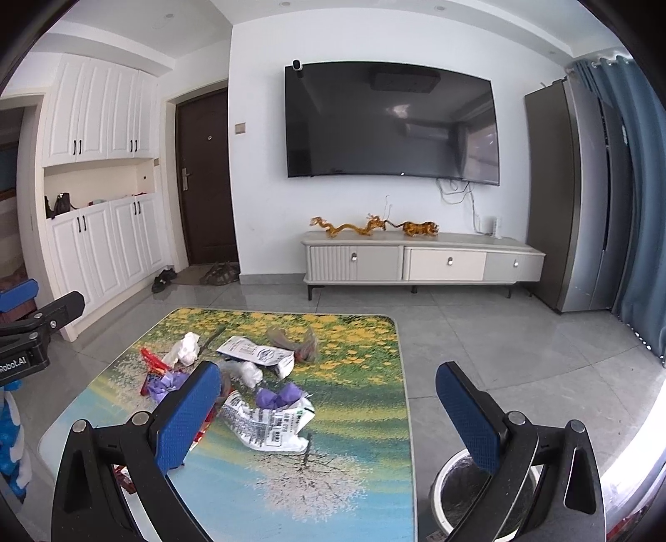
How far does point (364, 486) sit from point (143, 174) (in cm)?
315.2

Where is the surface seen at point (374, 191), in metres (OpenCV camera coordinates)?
(0.320, -0.689, 1.672)

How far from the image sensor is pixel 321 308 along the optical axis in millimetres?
1614

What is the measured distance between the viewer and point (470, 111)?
1.30m

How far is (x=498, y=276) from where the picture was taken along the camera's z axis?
154.2cm

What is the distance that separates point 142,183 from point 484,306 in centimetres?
343.2

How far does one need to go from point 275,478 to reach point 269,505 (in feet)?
0.12

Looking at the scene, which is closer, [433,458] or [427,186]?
[433,458]

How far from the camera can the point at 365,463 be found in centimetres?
24.7

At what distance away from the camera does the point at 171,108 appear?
6.249ft

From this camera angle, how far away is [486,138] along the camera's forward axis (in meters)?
1.37

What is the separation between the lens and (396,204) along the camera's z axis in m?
1.70

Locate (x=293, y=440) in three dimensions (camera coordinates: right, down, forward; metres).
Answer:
(-0.041, 0.176, 0.263)

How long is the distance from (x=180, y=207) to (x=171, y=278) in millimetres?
839

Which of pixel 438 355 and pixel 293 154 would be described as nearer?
pixel 438 355

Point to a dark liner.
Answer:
(458, 496)

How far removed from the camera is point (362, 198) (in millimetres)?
1696

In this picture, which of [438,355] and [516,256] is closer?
[438,355]
